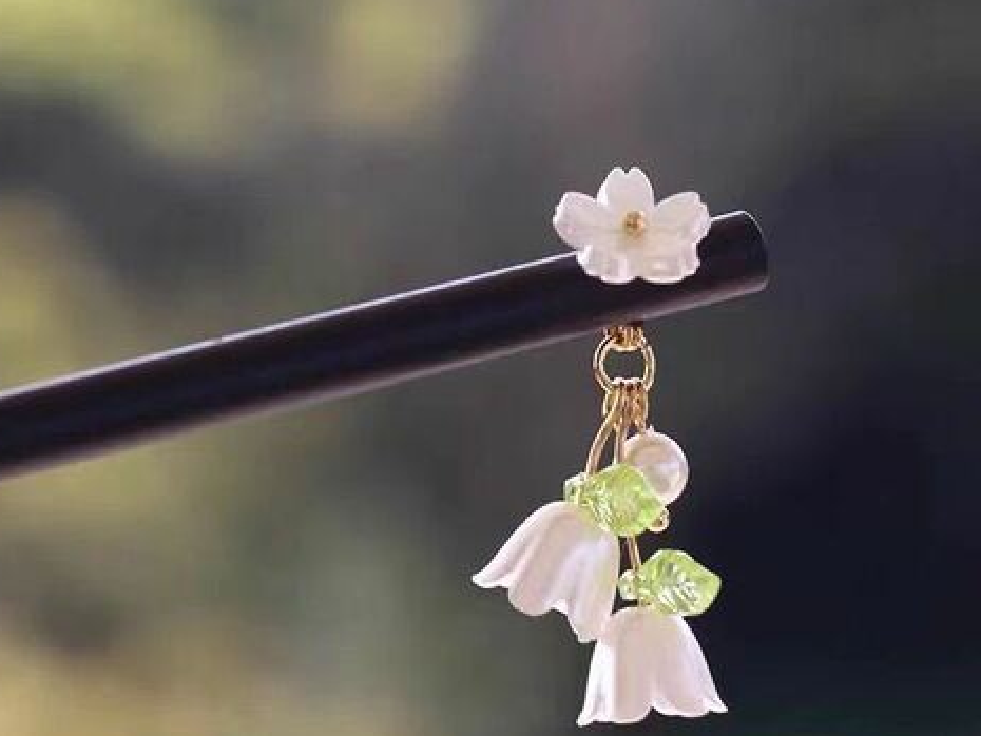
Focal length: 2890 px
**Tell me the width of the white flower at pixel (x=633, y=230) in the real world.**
1.2 centimeters

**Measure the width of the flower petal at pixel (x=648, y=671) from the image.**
1.0 centimeters

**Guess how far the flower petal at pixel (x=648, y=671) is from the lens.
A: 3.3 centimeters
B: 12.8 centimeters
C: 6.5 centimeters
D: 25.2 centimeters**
D: 25.2 centimeters

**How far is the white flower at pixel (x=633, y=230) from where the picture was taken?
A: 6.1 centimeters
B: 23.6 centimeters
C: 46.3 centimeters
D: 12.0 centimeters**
B: 23.6 centimeters

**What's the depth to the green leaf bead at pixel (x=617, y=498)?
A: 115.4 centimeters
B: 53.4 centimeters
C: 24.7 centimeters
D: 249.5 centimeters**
C: 24.7 centimeters

